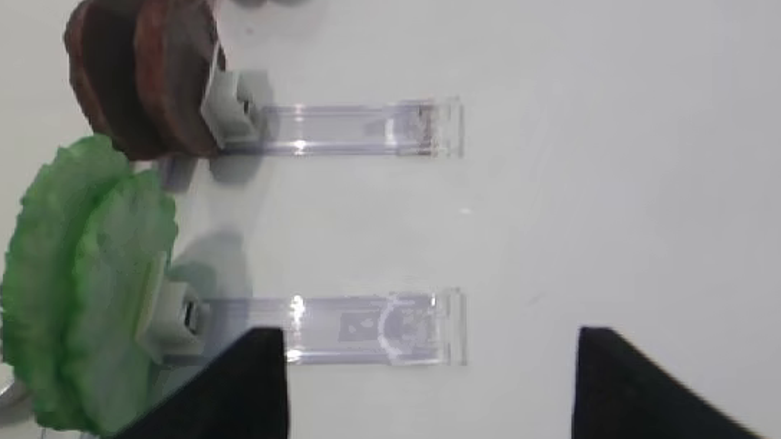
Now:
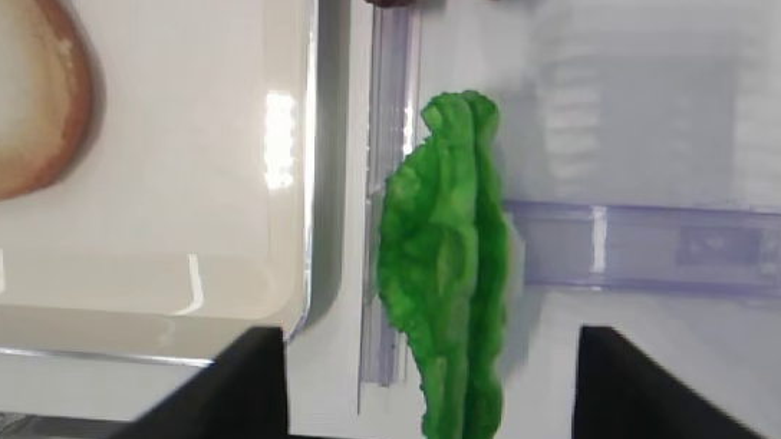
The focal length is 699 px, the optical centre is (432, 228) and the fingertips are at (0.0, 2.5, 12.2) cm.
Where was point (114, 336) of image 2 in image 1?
out of view
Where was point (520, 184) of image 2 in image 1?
[224, 290]
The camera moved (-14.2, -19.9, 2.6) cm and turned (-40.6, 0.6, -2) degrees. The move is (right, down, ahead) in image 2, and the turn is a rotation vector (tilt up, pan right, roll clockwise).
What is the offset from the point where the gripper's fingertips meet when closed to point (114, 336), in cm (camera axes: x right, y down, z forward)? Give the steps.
Same point in image 1: out of view, so can't triangulate
Depth by eye ≈ 27.3 cm
Right of the camera = (x - centre x) × depth / focal length = (114 - 432) × 27.3 / 699 = -12.4 cm
Down from the camera = (y - centre y) × depth / focal length = (336 - 228) × 27.3 / 699 = 4.2 cm
Offset = (right, down, depth) - fingertips = (-12.4, 4.2, 27.3) - (0.0, 2.5, 12.2) = (-12.4, 1.7, 15.1) cm
Between the fingers? no
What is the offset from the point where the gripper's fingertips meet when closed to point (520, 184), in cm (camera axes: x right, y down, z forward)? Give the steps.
Same point in image 1: (224, 290)
Lens distortion: small
Corrected for the turn = (224, 290) rotated by (40.6, -0.6, 2) degrees = (175, -283)
Disparity in y = -283 - 184 = -467 px
Pixels from centre = -283 - 228 = -511 px
Depth = (focal length × move down - pixels from centre × move ahead) / disparity = (699 × (-19.9) - (-511) × 2.6) / (-467) = (-13910.1 - (-1328.6)) / (-467) = -12581.5 / (-467) = 26.9 cm
Right of the camera = (x - centre x) × depth / focal length = (520 - 432) × 26.9 / 699 = 3.4 cm
Down from the camera = (y - centre y) × depth / focal length = (184 - 228) × 26.9 / 699 = -1.7 cm
Offset = (right, down, depth) - fingertips = (3.4, -1.7, 26.9) - (0.0, 2.5, 12.2) = (3.4, -4.2, 14.7) cm
Between the fingers? no
